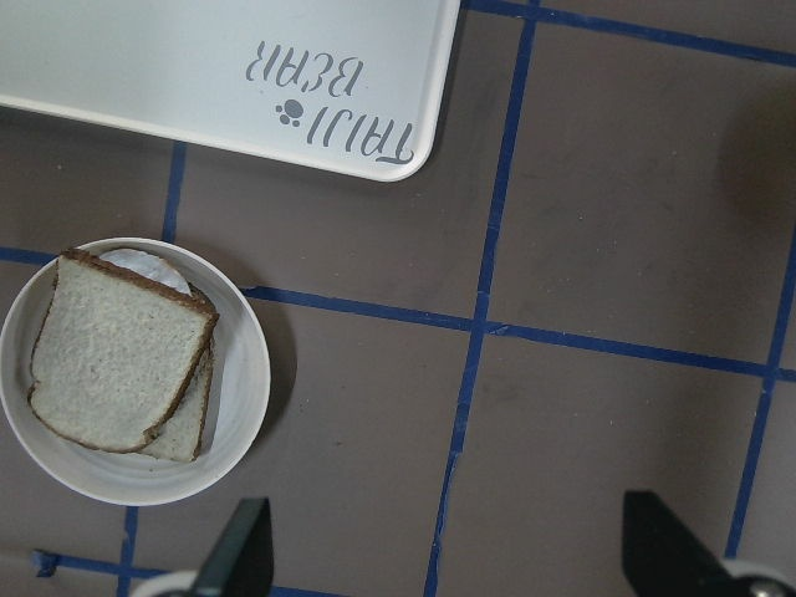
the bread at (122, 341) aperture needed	10.5 centimetres
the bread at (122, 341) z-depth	39.9 centimetres
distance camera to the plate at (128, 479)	44.3 centimetres
